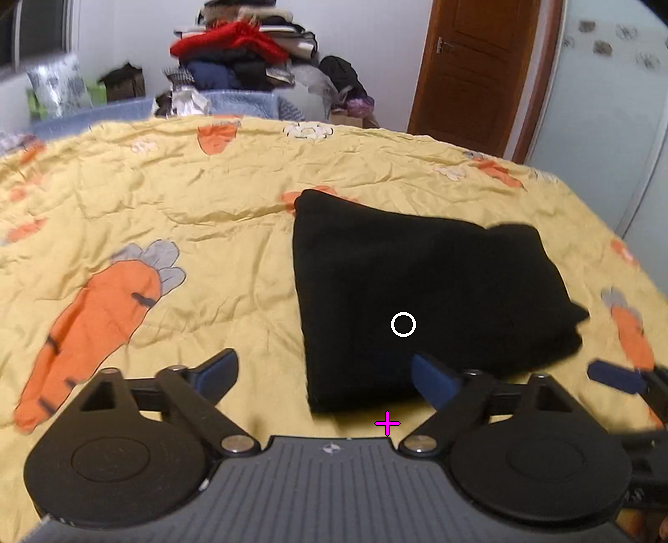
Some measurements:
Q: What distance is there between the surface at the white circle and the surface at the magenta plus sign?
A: My estimate is 67 mm.
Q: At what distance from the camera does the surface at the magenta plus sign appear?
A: The surface at the magenta plus sign sits about 177 mm away.
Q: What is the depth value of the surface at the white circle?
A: It's about 205 mm away.
